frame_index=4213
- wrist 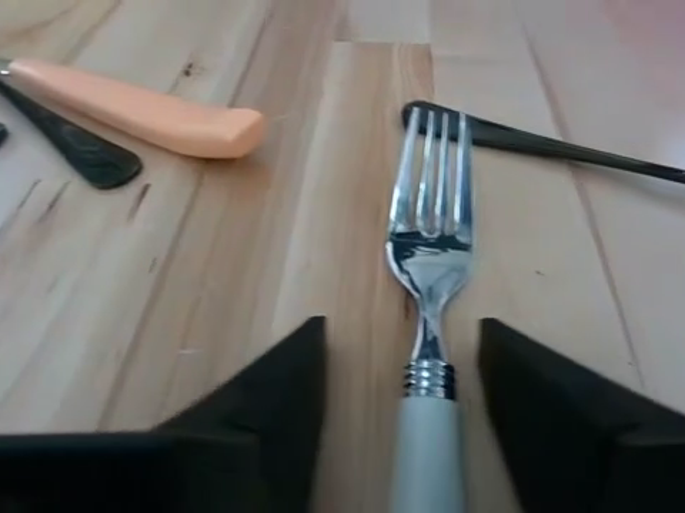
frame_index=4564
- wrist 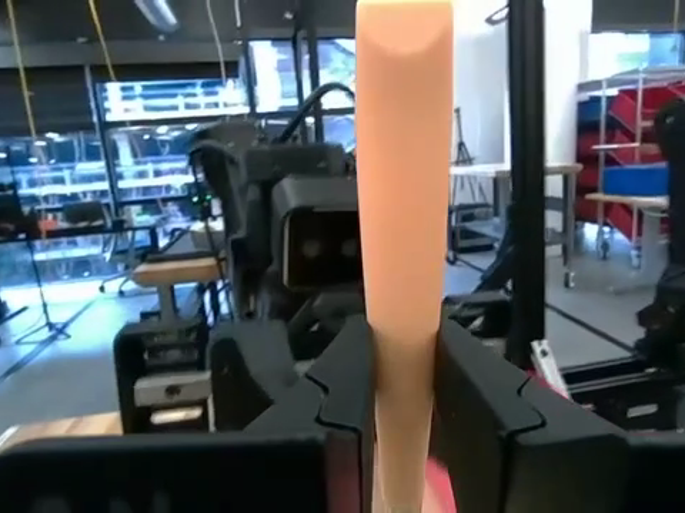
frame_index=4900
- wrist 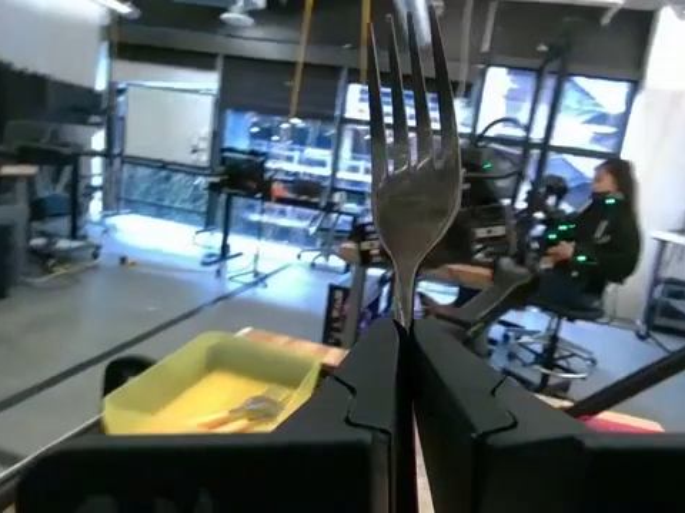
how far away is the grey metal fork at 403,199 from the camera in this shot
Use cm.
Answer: 12.1 centimetres
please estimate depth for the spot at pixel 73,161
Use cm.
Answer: 391.3 centimetres
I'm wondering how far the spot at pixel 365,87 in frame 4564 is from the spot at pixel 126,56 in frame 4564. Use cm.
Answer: 468.9 centimetres
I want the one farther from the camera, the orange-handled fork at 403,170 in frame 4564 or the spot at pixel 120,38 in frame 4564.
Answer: the spot at pixel 120,38 in frame 4564
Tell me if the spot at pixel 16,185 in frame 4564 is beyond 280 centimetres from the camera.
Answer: yes
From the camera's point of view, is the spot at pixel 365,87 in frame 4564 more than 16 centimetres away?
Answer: no
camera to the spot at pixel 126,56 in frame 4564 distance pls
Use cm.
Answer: 403.5 centimetres
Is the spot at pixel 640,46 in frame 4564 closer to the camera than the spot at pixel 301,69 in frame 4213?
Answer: no
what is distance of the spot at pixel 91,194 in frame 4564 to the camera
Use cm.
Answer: 413.8 centimetres
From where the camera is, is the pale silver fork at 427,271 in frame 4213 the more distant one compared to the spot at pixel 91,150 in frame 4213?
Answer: no
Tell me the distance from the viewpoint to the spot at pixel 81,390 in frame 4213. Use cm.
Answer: 8.9 centimetres
